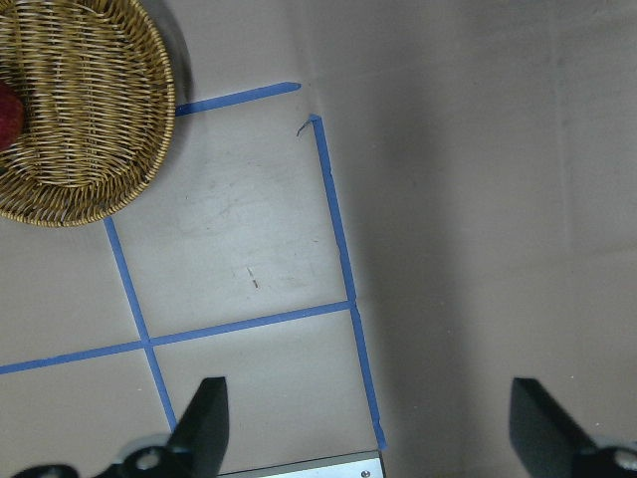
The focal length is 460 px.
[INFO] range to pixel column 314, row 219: 0.48m.
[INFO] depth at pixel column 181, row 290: 0.50m.
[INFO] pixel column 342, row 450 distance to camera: 0.55m.
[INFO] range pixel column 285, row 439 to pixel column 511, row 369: 0.28m.
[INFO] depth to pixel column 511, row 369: 0.53m.
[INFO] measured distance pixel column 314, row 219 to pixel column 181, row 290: 0.16m.
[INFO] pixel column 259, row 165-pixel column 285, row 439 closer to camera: Pixel column 259, row 165.
